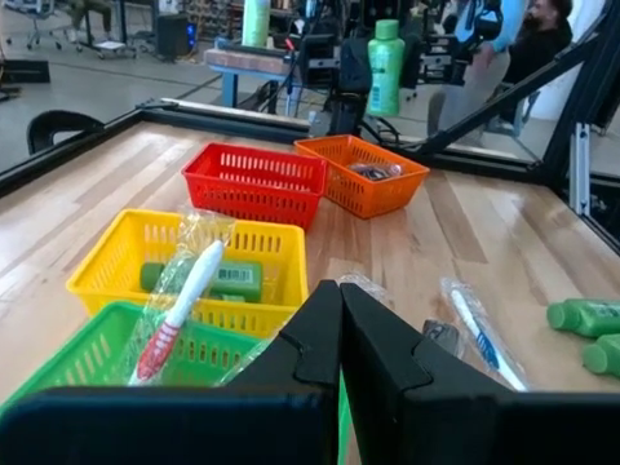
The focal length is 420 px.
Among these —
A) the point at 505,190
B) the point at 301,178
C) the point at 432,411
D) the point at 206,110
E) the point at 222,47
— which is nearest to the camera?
the point at 432,411

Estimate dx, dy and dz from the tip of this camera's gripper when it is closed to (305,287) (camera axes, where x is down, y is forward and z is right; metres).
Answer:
(0.018, 0.179, -0.011)

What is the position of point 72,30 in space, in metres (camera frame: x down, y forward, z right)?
(-2.423, 4.915, -2.846)

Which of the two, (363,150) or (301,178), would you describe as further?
(363,150)

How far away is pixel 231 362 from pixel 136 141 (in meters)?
0.537

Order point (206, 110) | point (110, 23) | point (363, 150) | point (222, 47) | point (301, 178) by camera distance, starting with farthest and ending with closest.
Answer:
point (110, 23)
point (222, 47)
point (206, 110)
point (363, 150)
point (301, 178)

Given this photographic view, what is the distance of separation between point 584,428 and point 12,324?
0.359 m

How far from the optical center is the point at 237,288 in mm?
331

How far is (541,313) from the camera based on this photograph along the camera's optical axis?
400 mm

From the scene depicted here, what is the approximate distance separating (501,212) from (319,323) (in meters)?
0.590

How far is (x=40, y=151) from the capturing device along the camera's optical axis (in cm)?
53.5

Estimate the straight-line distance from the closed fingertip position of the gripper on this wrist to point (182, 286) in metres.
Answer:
0.167

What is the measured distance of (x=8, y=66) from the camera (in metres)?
3.736

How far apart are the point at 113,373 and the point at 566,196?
28.18 inches

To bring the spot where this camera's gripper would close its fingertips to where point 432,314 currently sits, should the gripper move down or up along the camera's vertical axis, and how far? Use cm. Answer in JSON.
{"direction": "down", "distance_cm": 5.3}

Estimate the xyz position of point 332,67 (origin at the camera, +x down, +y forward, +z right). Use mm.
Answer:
(-207, 529, 28)

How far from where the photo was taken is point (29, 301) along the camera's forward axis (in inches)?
12.54

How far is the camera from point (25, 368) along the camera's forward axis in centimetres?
26.5

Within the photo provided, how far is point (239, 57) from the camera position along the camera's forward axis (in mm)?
1740

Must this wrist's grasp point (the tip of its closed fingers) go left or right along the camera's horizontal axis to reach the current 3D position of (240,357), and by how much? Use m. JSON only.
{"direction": "left", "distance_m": 0.047}

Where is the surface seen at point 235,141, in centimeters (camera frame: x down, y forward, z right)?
(-16.0, 73.5, -13.2)

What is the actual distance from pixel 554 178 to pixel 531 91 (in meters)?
0.166

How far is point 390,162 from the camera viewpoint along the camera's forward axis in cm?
58.2

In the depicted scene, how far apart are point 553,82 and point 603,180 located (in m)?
0.203

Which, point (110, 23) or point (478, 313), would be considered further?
point (110, 23)

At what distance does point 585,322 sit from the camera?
14.31 inches

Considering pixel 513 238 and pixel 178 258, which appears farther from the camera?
pixel 513 238
